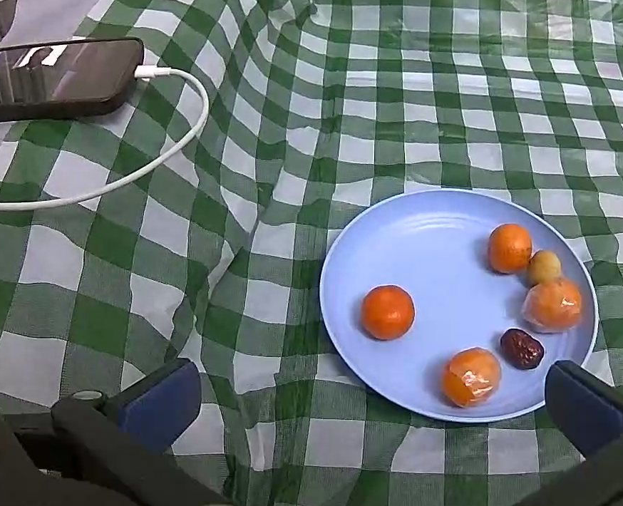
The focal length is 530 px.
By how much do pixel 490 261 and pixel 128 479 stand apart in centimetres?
36.1

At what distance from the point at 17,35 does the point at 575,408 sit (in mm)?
470

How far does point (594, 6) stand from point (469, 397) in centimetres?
54.7

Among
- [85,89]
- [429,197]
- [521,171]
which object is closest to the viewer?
[85,89]

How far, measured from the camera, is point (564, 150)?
481 millimetres

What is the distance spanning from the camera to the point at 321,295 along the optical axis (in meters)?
0.361

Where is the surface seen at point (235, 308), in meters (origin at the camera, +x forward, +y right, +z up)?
(0.374, -0.054, -0.040)

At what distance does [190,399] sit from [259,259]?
10.92 inches

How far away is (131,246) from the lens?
285mm

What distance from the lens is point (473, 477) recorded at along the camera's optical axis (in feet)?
0.983

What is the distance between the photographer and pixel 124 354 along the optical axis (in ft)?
0.776

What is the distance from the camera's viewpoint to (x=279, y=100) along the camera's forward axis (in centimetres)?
51.2

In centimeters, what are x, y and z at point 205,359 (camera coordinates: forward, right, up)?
(33.7, -7.0, -6.9)

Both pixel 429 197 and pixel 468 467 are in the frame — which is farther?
pixel 429 197

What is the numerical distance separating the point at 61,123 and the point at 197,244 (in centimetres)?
11.5

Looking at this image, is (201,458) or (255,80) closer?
(201,458)

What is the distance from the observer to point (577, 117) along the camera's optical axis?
514mm

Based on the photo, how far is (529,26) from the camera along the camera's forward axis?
0.578 m

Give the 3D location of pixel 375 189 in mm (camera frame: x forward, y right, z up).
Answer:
(459, 55, 55)

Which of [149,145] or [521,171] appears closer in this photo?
[149,145]

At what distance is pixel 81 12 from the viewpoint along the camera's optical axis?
0.371 metres

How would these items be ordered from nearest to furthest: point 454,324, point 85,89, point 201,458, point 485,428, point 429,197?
point 201,458 < point 85,89 < point 485,428 < point 454,324 < point 429,197

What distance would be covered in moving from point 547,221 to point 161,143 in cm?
32.2
